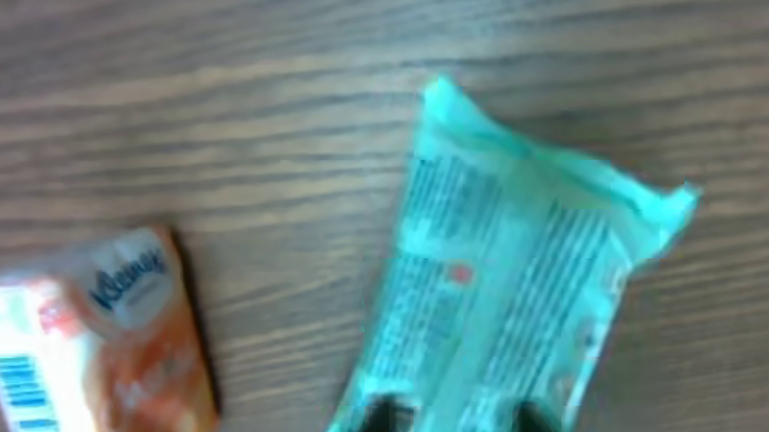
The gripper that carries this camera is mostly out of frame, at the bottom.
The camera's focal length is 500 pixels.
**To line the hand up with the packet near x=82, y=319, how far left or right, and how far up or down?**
Left: 92 mm; up: 3 mm.

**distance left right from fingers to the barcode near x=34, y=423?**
Left: 105 mm.

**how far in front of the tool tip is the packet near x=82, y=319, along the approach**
29 mm.

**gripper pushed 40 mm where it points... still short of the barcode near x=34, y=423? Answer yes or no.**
No.

